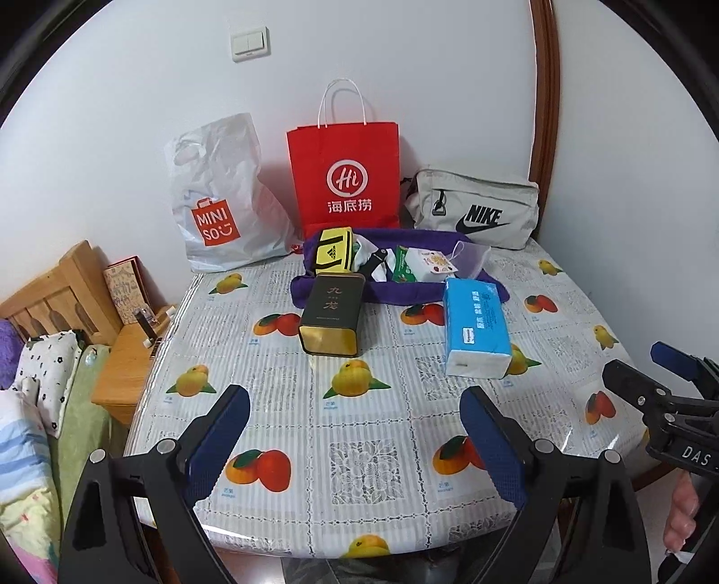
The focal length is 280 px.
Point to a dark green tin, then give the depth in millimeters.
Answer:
(331, 316), 368 millimeters

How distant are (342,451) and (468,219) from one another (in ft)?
1.794

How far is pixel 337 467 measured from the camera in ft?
0.908

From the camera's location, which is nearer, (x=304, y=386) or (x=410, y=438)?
(x=410, y=438)

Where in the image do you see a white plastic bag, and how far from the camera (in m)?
(219, 198), 0.437 m

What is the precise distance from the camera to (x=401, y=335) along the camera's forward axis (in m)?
0.421

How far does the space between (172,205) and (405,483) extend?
0.637 metres

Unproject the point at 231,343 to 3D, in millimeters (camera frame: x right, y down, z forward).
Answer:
(-203, 52, 421)

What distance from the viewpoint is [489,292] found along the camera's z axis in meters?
0.397

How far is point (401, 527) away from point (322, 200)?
594 millimetres

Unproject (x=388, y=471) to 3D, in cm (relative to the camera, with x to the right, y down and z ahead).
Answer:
(3.8, 17.8, 27.0)

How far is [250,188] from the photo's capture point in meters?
0.450

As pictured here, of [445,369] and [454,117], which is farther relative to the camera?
[454,117]

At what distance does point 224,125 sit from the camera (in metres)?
0.356

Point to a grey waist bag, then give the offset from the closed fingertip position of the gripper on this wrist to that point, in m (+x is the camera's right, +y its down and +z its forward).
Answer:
(474,216), offset (0.278, -0.257, 0.440)

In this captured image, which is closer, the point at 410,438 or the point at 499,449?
the point at 499,449

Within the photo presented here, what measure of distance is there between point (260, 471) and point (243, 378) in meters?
0.144

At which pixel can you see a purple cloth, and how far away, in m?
(395, 295), 0.459 m

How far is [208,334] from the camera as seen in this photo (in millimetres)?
435

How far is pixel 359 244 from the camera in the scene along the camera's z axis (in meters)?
0.506

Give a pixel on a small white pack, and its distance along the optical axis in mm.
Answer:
[433, 262], 488 mm

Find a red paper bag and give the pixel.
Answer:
(344, 173)

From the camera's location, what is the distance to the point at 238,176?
1.417 feet
